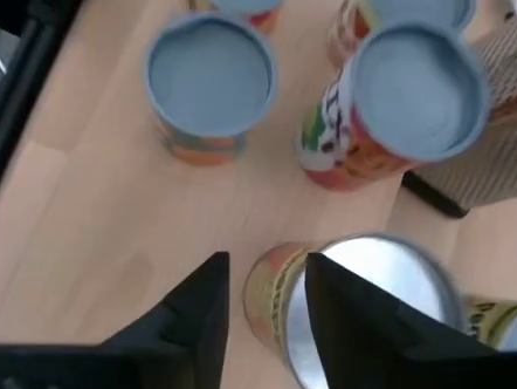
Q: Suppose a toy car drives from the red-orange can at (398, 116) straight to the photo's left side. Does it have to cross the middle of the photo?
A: Yes.
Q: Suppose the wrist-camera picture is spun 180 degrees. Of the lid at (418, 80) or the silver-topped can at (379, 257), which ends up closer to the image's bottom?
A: The lid.
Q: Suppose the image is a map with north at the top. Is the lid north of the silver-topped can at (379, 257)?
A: Yes.
